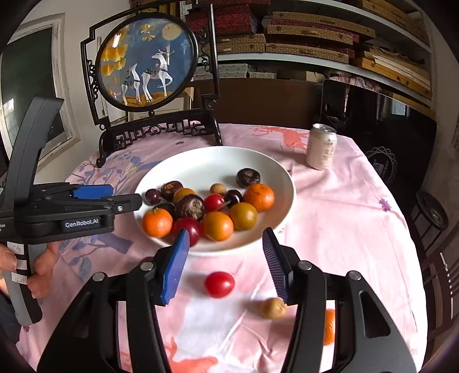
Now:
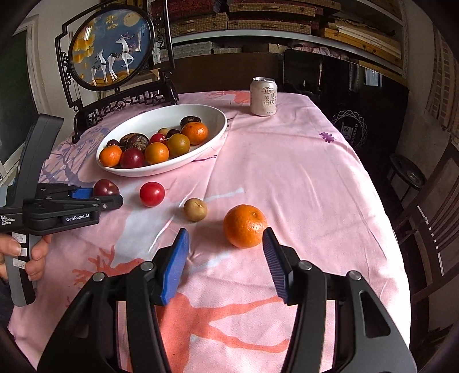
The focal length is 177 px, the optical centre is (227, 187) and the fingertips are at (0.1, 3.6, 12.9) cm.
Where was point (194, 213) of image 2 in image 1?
[275, 316]
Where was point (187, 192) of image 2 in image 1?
[258, 281]
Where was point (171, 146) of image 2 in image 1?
[237, 218]
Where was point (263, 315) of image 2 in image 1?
out of view
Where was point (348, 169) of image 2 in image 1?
[402, 246]
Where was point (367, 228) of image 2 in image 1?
[410, 308]
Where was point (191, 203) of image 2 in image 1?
[273, 306]
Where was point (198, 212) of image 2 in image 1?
[279, 314]
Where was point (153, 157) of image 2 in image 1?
[216, 234]
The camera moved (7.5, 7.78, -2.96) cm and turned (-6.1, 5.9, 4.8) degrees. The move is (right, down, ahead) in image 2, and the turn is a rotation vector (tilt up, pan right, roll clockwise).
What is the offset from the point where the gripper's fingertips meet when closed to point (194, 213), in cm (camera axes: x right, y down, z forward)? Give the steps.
Same point in image 1: (275, 316)
Lens distortion: too large to triangulate
Depth: about 18.0 cm
Right of the camera = (x - centre x) * depth / focal length = (194 - 227) * 18.0 / 177 = -3.4 cm
Down from the camera = (y - centre y) * depth / focal length = (213 - 187) * 18.0 / 177 = 2.6 cm
From the fingertips = (right, down, depth) - fingertips = (-3.4, 2.6, 18.0) - (0.1, 3.6, 12.9) = (-3.5, -1.0, 5.1) cm
If I closed now, would that point be between the fingertips? no
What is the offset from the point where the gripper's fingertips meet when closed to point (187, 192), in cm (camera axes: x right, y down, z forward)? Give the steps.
Same point in image 1: (258, 281)
Lens distortion: too large to triangulate
Depth: about 22.1 cm
Right of the camera = (x - centre x) * depth / focal length = (187 - 227) * 22.1 / 177 = -5.0 cm
Down from the camera = (y - centre y) * depth / focal length = (192 - 187) * 22.1 / 177 = 0.6 cm
From the fingertips = (right, down, depth) - fingertips = (-5.0, 0.6, 22.1) - (0.1, 3.6, 12.9) = (-5.1, -3.0, 9.2) cm
If I closed now, would that point be between the fingertips? no
